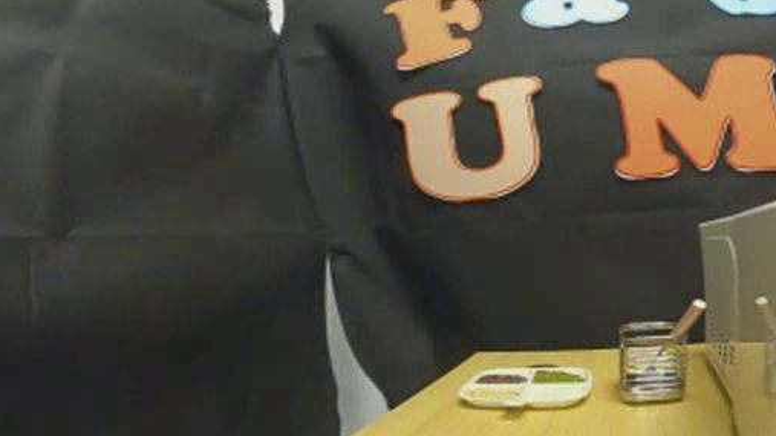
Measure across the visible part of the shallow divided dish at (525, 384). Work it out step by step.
Real size ~ 17.3 cm
Edges: (459, 387), (591, 387)
Apparent size = 591 - 459 = 132 px
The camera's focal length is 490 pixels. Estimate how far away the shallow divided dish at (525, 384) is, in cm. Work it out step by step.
Depth = focal length * real size / apparent size = 490 * 17.3 / 132 = 64.2 cm
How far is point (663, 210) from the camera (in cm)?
85.5
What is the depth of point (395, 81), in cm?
110.2
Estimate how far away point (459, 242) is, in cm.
103.8
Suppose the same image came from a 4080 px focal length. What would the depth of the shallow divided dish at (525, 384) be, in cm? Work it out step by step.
Depth = focal length * real size / apparent size = 4080 * 17.3 / 132 = 534.7 cm
